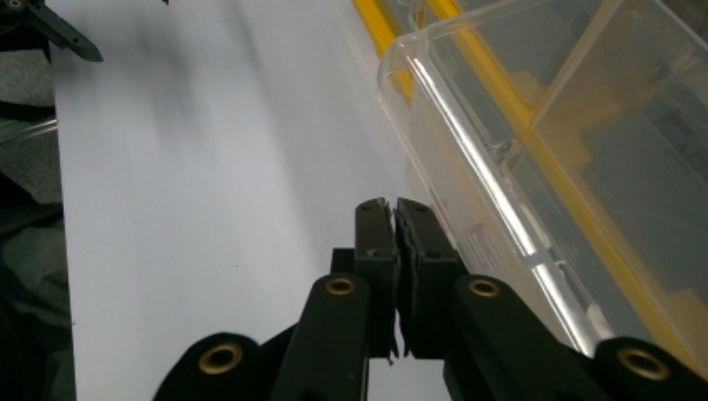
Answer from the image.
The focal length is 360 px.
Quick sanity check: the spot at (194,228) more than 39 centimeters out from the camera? nope
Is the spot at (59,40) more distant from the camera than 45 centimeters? nope
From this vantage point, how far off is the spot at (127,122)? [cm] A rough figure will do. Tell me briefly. The range from the camera to the spot at (127,122) is 35 centimeters.
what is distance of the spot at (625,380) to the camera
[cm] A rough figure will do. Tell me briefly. In camera coordinates, the spot at (625,380) has a depth of 5 centimeters.
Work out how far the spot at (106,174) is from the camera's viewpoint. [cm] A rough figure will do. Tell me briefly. From where the picture was taken, the spot at (106,174) is about 33 centimeters away.
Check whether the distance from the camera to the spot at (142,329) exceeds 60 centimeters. nope
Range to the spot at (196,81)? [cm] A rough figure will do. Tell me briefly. In camera coordinates, the spot at (196,81) has a depth of 36 centimeters.
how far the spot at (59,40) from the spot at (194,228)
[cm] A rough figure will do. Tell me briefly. The spot at (194,228) lies at a distance from the spot at (59,40) of about 16 centimeters.
